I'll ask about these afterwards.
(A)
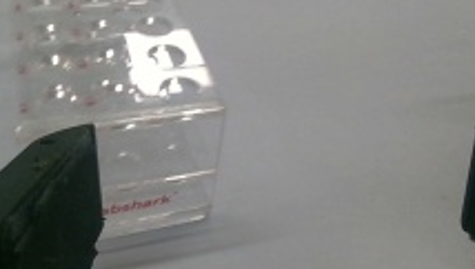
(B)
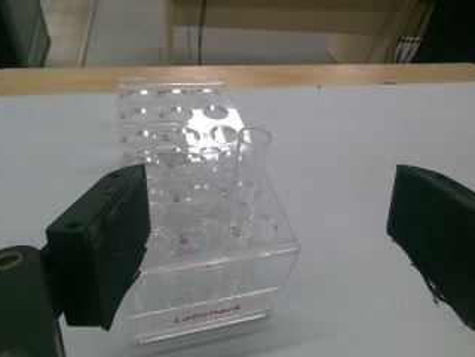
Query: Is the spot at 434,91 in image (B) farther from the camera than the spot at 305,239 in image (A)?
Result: Yes.
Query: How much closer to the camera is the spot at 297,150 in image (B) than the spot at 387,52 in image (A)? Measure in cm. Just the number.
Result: 5.9
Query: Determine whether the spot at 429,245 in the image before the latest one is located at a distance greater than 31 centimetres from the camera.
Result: No.
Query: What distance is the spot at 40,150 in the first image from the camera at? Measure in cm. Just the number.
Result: 8.6
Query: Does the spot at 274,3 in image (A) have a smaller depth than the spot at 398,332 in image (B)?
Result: No.
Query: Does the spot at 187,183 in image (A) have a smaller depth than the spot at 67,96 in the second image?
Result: Yes.
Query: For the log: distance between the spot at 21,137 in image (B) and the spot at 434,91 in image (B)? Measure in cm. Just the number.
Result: 50.2
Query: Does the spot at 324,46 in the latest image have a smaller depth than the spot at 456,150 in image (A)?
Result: No.
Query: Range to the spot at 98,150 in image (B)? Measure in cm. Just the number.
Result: 27.8
